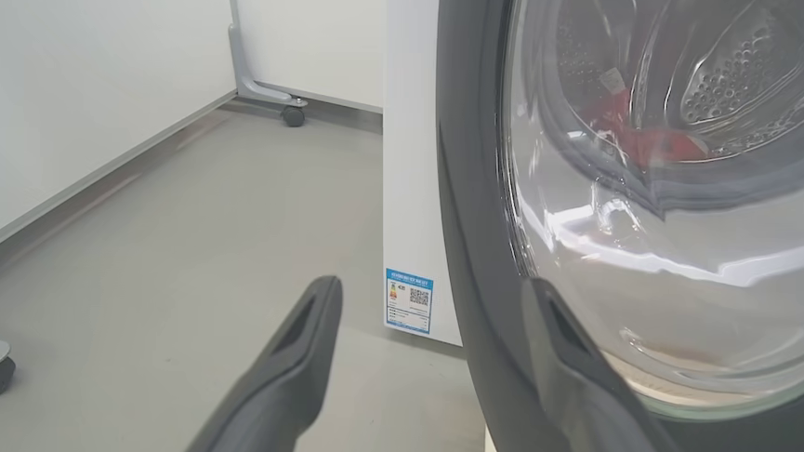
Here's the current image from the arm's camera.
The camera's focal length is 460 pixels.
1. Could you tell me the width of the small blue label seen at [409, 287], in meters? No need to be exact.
Approx. 0.06 m.
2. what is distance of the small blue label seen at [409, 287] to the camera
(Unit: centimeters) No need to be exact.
Approx. 57 cm.
